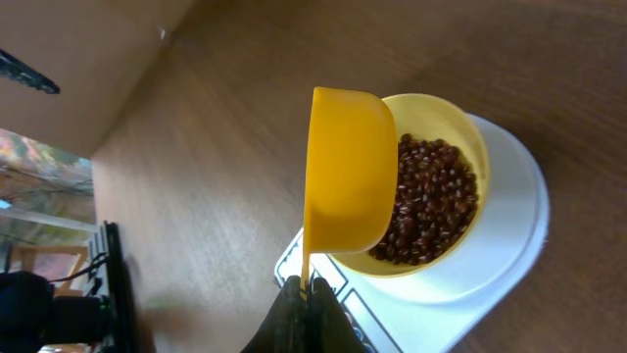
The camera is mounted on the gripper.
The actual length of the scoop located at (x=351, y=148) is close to 59 mm.
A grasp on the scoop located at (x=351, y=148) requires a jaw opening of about 31 mm.
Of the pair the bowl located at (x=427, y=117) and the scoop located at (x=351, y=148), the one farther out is the bowl.
